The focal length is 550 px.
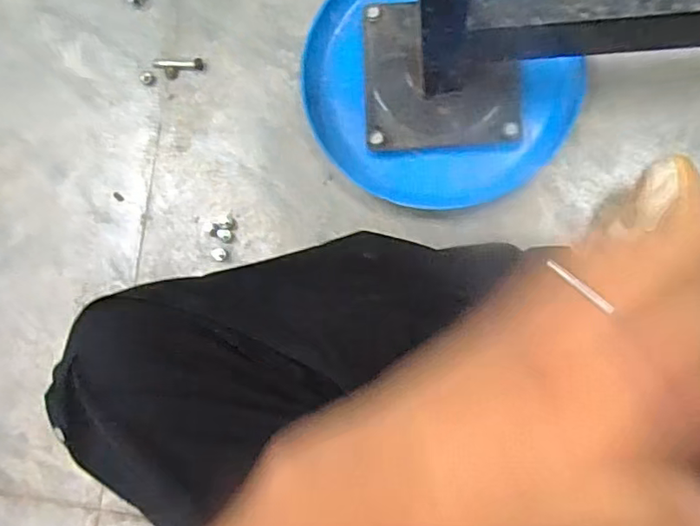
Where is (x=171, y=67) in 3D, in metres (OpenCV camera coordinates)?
(-0.203, -0.224, 0.680)

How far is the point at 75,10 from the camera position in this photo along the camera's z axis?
2.363 feet

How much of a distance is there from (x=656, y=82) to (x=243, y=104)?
44.9 centimetres

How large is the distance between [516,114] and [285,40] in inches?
11.04

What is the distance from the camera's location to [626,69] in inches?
22.21

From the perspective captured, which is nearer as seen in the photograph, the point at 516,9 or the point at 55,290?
the point at 516,9

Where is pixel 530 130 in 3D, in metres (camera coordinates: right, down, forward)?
(0.188, -0.134, 0.568)

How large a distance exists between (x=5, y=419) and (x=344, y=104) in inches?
20.66

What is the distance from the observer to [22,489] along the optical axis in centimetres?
64.5

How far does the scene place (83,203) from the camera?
0.67 metres

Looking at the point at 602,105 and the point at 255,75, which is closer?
the point at 602,105

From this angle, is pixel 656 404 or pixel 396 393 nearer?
pixel 656 404

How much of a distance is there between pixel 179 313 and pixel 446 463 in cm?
24.8

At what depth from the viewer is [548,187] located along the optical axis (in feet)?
1.89

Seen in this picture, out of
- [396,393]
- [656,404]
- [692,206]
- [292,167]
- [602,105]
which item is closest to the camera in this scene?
[656,404]

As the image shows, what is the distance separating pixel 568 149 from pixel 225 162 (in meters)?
0.38

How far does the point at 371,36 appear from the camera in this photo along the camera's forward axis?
616 mm

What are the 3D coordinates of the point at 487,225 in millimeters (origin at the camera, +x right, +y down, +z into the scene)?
(147, -38, 576)

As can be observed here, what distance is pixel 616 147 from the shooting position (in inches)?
22.50

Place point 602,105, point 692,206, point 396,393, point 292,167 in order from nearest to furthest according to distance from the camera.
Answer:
point 396,393
point 692,206
point 602,105
point 292,167

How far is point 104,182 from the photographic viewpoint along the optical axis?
676 millimetres

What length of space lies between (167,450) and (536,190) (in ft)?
1.41

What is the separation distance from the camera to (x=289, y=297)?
16.74 inches
